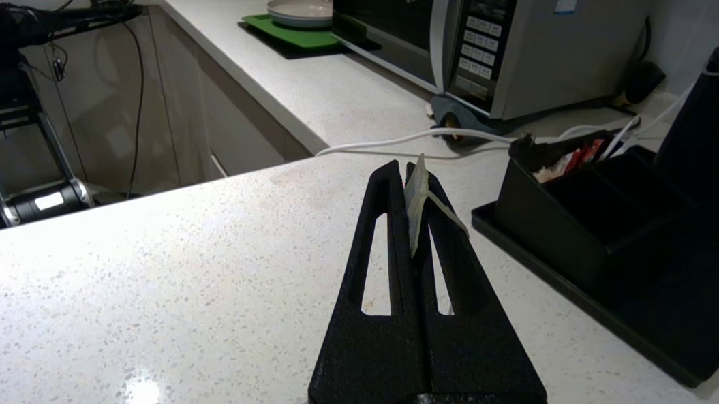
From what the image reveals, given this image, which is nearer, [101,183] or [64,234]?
[64,234]

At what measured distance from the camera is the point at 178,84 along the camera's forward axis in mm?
1537

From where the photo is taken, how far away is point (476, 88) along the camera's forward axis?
0.651 meters

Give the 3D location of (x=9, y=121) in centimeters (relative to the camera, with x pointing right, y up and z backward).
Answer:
(-86.9, 20.0, -110.7)

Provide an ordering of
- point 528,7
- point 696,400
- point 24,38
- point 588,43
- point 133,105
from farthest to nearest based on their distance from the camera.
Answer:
point 133,105
point 24,38
point 588,43
point 528,7
point 696,400

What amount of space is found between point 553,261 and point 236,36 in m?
0.895

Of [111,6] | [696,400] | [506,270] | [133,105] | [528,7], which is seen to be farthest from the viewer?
[133,105]

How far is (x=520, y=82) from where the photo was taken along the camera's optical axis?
631mm

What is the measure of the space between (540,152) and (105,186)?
163.6 cm

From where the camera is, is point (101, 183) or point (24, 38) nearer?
point (24, 38)

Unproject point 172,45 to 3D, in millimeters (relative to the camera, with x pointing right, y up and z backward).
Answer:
(-608, 509, -1448)

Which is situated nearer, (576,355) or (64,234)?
(576,355)

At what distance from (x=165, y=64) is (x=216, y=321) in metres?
1.387

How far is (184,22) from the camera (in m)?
1.160

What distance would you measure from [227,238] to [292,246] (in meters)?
0.067

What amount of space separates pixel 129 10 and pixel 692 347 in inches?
56.11

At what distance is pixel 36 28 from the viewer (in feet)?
3.484

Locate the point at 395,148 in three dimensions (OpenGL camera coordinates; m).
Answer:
(0.051, 0.075, -0.622)

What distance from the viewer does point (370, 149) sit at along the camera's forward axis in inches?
24.21

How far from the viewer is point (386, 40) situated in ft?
2.667

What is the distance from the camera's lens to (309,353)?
34.2 cm

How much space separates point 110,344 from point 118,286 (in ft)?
0.201

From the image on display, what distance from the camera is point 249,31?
3.511 feet
